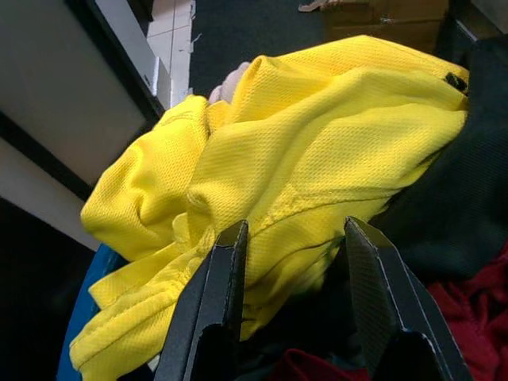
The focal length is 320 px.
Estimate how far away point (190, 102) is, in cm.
17.2
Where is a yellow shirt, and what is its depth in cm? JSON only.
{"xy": [318, 151], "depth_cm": 12.0}
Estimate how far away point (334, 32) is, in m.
0.88
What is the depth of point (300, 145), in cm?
12.1
